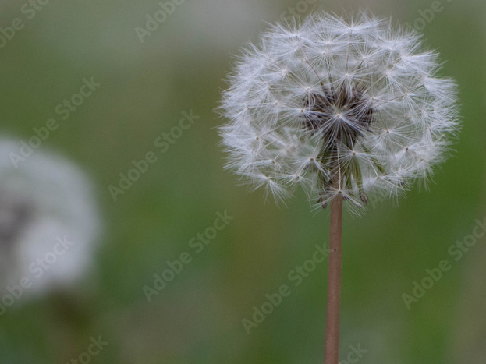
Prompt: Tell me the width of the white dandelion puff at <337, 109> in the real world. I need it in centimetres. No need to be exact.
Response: About 4 cm.

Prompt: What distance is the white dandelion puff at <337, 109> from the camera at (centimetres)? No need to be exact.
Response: I'd say 15 cm.

